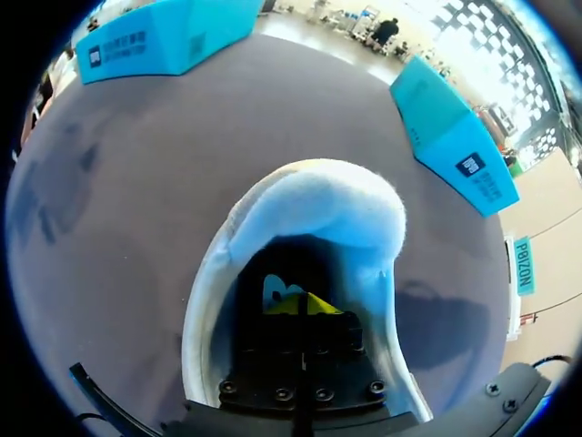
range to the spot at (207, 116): 17.0 centimeters
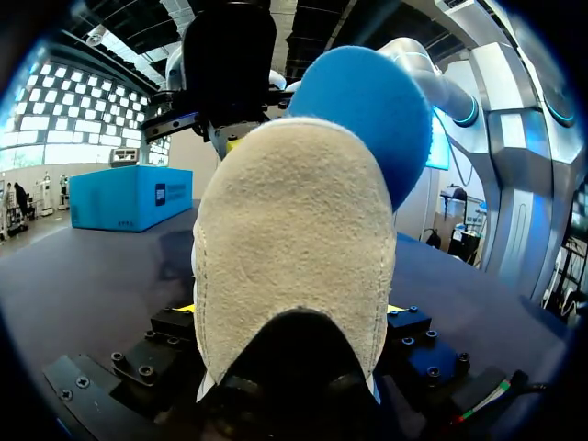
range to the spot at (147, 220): 34.4 centimeters
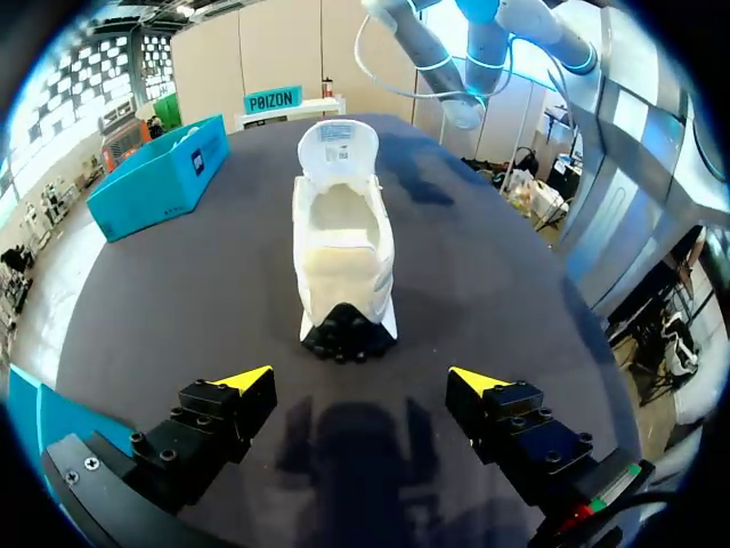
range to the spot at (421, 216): 36.9 centimeters
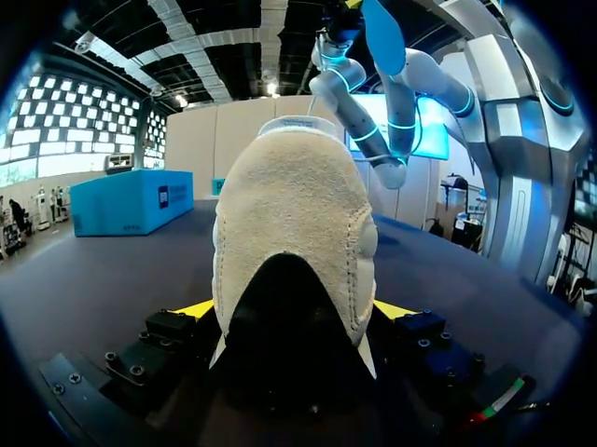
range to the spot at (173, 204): 48.2 centimeters
